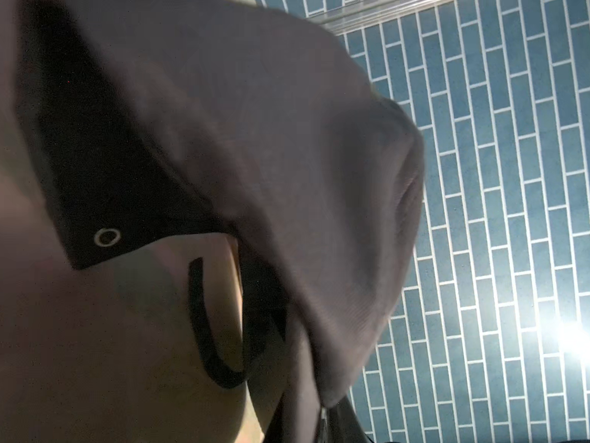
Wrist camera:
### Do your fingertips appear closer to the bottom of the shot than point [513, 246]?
Yes.

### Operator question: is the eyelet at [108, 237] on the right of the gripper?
no

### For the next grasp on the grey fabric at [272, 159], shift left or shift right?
Pretty sure it's left.

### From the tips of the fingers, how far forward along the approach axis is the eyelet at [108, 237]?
It's 1.7 cm.

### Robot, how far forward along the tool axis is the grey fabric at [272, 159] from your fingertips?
Around 0.7 cm to go.

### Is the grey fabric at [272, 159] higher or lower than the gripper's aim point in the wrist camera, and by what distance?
7.6 cm up.

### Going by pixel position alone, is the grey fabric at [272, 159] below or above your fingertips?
In the image, the grey fabric at [272, 159] is above the fingertips.

